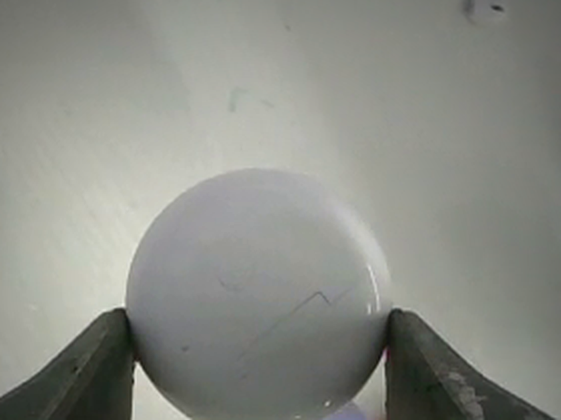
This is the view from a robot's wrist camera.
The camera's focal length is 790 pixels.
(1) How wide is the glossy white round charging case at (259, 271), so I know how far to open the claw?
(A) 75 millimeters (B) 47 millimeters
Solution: (B) 47 millimeters
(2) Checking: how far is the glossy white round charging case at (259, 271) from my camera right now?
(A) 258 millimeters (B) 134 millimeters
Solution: (B) 134 millimeters
